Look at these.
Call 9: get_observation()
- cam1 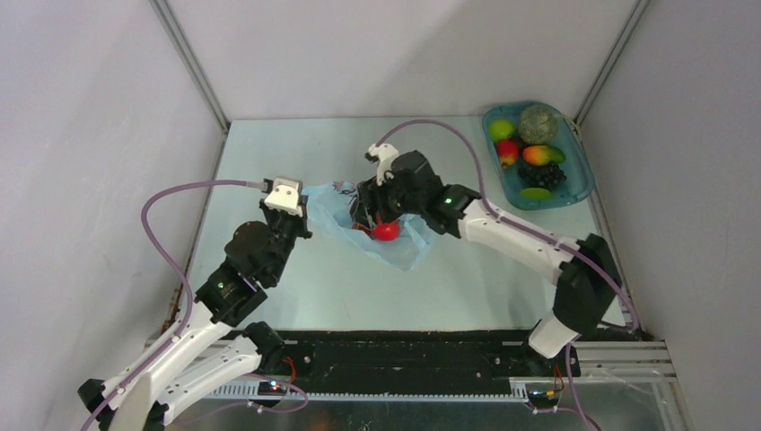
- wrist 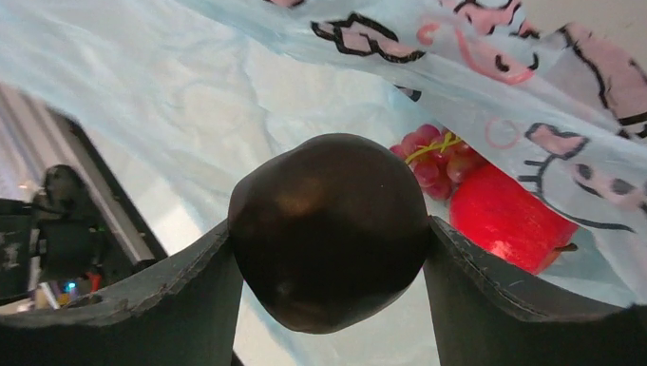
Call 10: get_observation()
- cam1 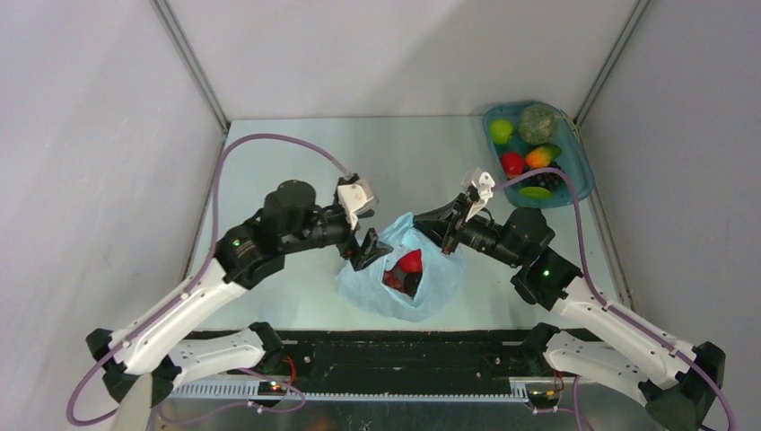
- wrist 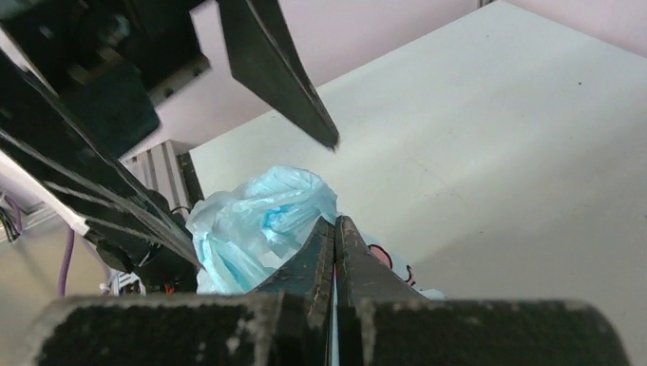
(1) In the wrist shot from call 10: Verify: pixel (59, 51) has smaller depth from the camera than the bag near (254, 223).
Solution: nope
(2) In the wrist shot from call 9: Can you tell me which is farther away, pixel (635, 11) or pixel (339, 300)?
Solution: pixel (635, 11)
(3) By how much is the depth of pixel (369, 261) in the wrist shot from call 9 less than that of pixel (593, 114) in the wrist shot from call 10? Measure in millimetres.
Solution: 452 millimetres
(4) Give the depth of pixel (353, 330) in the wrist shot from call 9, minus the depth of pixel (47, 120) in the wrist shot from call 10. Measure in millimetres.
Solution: 201 millimetres
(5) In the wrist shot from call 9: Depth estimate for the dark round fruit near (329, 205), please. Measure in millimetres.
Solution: 110 millimetres
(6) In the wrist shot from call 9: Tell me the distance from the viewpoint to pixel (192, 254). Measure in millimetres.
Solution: 106 millimetres
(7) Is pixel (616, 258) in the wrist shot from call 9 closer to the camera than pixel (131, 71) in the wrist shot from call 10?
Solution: yep
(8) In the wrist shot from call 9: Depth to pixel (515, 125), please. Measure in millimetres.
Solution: 147 millimetres
